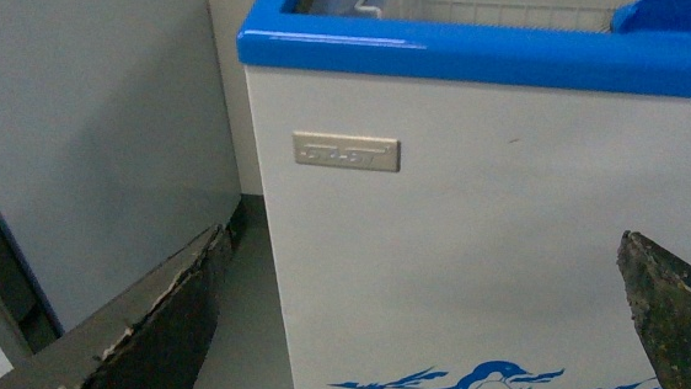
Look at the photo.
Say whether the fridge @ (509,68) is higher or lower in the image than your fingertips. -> higher
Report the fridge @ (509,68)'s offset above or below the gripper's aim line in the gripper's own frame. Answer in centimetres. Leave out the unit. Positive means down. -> 2.7
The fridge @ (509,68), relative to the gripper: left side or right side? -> right
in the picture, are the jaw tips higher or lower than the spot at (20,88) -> lower
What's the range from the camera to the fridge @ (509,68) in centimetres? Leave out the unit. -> 26.3
